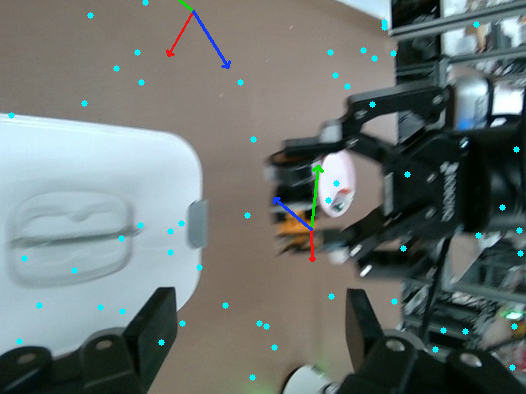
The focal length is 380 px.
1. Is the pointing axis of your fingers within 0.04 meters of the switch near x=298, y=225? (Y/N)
Y
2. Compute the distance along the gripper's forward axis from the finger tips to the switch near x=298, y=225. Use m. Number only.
0.118
